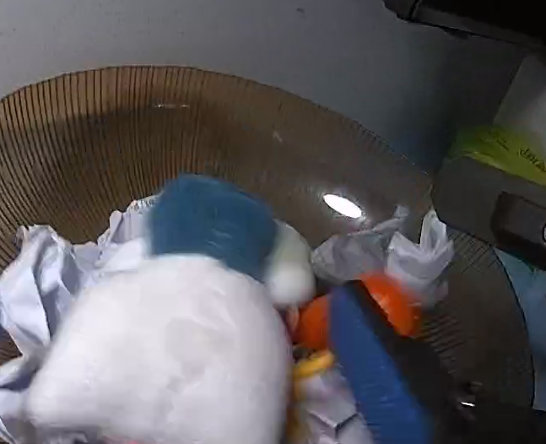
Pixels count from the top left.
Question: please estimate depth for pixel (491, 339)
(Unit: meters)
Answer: 0.229

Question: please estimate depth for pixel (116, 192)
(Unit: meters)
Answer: 0.273

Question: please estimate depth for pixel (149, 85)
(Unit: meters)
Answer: 0.277

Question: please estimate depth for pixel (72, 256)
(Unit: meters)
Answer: 0.149

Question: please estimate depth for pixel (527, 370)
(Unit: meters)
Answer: 0.202

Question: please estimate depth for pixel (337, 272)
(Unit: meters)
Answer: 0.237

